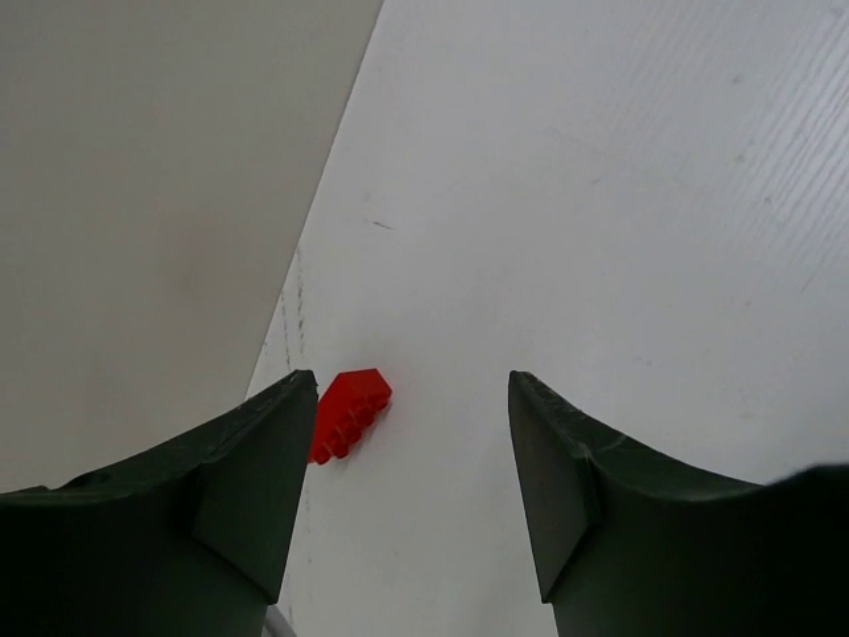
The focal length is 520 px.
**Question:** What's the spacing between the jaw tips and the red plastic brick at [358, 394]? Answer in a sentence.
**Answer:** From the fingertips, the distance to the red plastic brick at [358, 394] comes to 15.1 cm.

